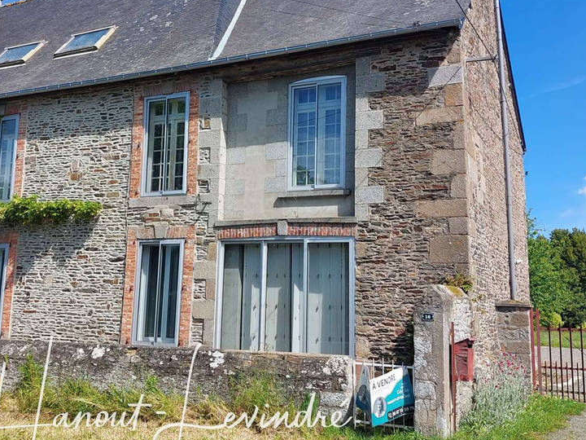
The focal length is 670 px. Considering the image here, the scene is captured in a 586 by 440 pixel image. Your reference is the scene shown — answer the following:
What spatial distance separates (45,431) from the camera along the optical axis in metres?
8.60

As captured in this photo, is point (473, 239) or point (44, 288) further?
point (44, 288)

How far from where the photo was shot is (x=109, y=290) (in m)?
12.2

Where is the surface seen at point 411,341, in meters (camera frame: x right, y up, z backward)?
(1.72, -1.76, -9.94)

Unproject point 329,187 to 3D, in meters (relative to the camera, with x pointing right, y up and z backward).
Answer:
(0.60, 0.55, -11.11)

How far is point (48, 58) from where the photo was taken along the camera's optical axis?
49.2ft

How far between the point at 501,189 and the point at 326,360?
267 inches

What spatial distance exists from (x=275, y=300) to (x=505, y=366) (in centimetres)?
408

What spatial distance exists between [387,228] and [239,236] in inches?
100

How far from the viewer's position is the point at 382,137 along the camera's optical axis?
10.7 meters

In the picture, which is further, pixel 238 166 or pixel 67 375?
pixel 238 166

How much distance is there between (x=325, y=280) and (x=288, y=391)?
251 centimetres

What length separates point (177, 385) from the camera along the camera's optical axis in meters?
9.18

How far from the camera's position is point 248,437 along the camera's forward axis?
835cm

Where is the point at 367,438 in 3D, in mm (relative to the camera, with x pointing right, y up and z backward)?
(896, -2637, -8281)

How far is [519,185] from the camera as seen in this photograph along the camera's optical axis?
16.6 m

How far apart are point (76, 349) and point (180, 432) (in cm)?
267

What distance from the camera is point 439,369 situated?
27.6 ft

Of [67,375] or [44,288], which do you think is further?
[44,288]

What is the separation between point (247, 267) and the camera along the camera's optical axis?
1141 cm

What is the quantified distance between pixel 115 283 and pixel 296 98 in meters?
4.69
